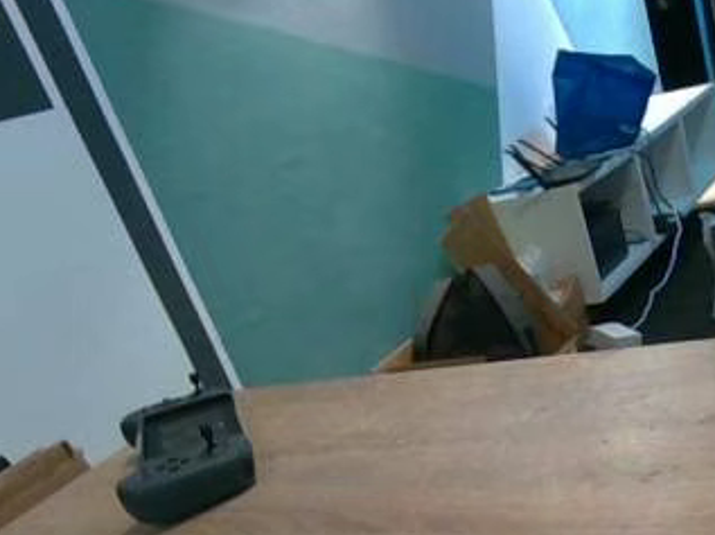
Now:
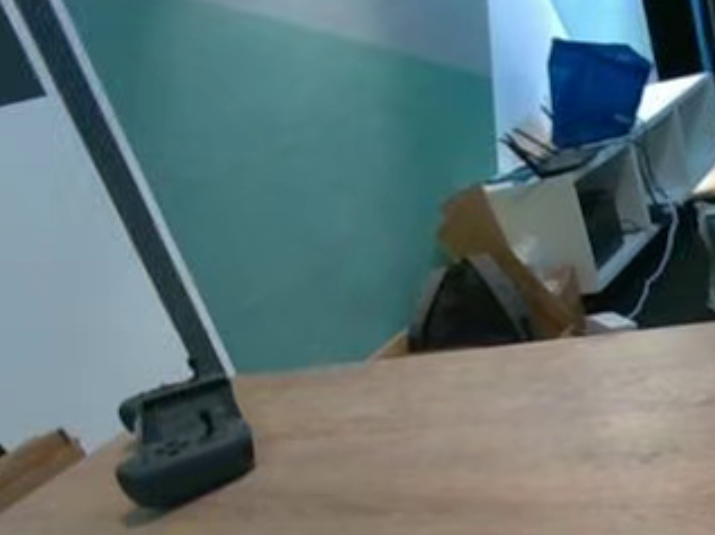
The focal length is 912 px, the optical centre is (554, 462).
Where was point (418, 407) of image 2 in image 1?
[419, 423]
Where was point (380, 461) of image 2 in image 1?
[380, 478]
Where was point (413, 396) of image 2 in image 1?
[415, 411]
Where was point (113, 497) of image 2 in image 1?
[114, 513]
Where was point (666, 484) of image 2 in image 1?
[666, 503]
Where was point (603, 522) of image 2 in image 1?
out of view
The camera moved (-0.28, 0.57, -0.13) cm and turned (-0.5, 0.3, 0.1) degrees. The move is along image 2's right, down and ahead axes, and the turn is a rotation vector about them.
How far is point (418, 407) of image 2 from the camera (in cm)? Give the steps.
Match in image 1: (419, 423)
Lens distortion: small
Without the rotation = (419, 423) rotated by (0.5, -0.3, -0.1) degrees = (414, 415)
Disparity in y = 415 − 407 = 8 px, too small to triangulate
Estimated depth ≈ 64.3 cm
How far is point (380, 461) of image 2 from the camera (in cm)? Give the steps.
Match in image 1: (380, 478)
Lens distortion: small
Without the rotation = (380, 478) rotated by (0.5, -0.3, -0.1) degrees = (375, 470)
Disparity in y = 470 − 461 = 9 px, too small to triangulate
Estimated depth ≈ 57.8 cm
